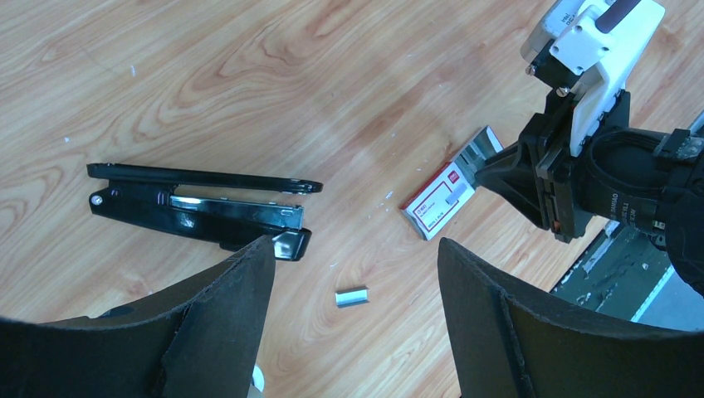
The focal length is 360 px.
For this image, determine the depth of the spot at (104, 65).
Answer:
24.6 cm.
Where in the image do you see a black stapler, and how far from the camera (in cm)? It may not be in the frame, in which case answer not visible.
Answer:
(192, 203), 24.8 cm
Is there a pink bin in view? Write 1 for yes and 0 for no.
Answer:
0
